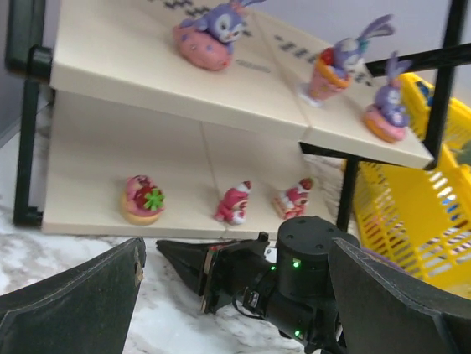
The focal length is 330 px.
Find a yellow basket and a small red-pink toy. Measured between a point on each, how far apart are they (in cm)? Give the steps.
Yellow basket: pixel (430, 221), depth ≈ 50.8 cm
Small red-pink toy: pixel (233, 205), depth ≈ 45.6 cm
Gap in the image plane ≈ 30.6 cm
Depth gap = 50.8 - 45.6 = 5.2 cm
Distance = √(gap in the image plane² + depth gap²) = √(30.6² + 5.2²) = 31.0 cm
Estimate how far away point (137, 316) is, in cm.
37.7
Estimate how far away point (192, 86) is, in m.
0.283
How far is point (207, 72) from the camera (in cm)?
30.9
